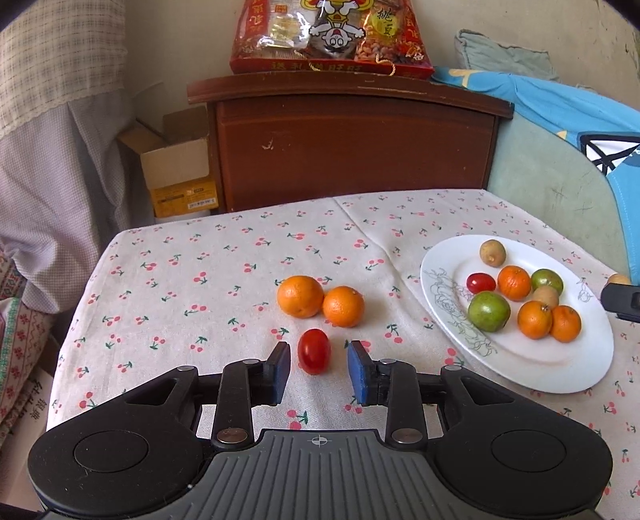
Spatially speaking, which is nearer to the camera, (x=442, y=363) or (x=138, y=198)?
(x=442, y=363)

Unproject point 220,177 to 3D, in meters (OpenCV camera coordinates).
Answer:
(-0.134, -0.133, 0.368)

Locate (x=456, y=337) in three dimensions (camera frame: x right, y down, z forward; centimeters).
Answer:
(9.0, 4.0, 18.1)

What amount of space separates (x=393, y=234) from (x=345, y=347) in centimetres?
15.4

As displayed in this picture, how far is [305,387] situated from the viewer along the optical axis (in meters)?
0.17

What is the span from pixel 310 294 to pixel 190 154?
379mm

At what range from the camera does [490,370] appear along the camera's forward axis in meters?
0.17

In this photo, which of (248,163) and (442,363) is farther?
(248,163)

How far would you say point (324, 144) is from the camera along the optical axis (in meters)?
0.36

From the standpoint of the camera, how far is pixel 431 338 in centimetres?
19.9

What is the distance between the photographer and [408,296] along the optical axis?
237 mm

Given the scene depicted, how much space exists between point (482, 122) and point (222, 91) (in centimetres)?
39.0

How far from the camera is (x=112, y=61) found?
12.67 inches

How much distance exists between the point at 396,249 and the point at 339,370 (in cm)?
14.8

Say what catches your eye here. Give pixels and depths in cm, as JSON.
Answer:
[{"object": "red cherry tomato", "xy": [314, 351], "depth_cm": 17.5}, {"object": "white plate", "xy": [560, 372], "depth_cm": 15.5}]

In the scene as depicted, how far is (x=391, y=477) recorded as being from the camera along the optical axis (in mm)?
47

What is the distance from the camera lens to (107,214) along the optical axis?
1.278 feet

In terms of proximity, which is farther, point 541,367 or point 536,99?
point 536,99
